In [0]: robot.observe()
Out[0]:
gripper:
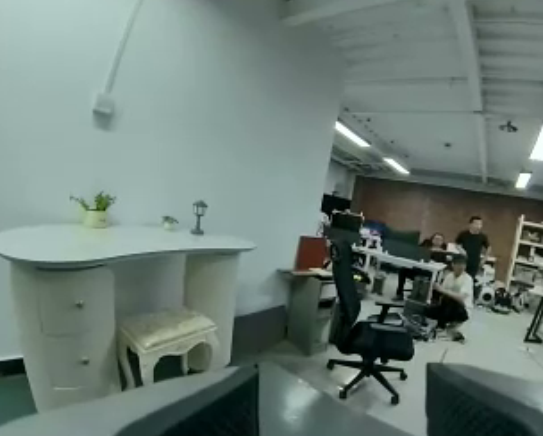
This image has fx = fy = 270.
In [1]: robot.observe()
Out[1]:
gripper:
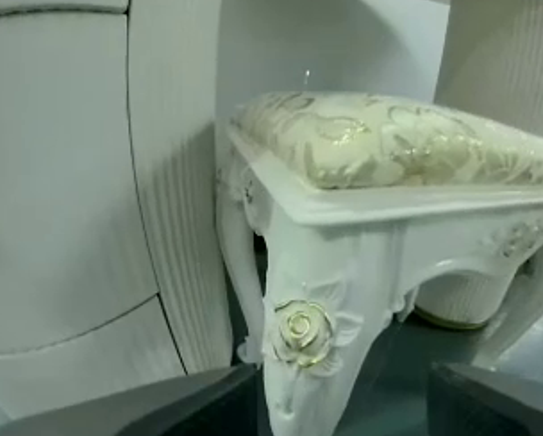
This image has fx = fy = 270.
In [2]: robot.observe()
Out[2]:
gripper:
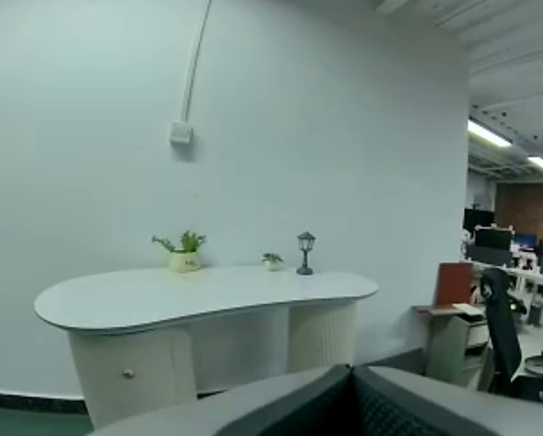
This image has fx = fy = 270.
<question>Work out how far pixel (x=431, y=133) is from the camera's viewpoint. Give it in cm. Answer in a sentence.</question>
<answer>The depth is 149 centimetres.</answer>
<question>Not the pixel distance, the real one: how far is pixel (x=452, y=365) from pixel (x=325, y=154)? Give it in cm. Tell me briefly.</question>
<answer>Estimated: 159 centimetres.</answer>
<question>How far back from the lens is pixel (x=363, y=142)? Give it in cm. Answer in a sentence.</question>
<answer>Pixel (x=363, y=142) sits about 137 centimetres away.</answer>
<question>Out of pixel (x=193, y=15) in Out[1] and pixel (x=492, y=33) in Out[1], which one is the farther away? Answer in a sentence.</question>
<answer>It would be pixel (x=492, y=33) in Out[1].</answer>
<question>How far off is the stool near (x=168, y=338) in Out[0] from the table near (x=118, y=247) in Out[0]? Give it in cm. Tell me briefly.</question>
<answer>Straight line: 41 centimetres.</answer>
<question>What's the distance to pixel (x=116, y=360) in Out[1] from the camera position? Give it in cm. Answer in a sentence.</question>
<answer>Pixel (x=116, y=360) in Out[1] sits about 24 centimetres away.</answer>
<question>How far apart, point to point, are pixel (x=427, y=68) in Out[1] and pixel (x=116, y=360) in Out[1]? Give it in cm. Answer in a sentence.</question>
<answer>It's about 93 centimetres.</answer>
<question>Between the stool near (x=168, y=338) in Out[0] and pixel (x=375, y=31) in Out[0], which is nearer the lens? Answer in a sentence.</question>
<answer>The stool near (x=168, y=338) in Out[0] is closer to the camera.</answer>
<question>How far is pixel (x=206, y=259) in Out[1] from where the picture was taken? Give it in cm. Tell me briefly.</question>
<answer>35 centimetres.</answer>
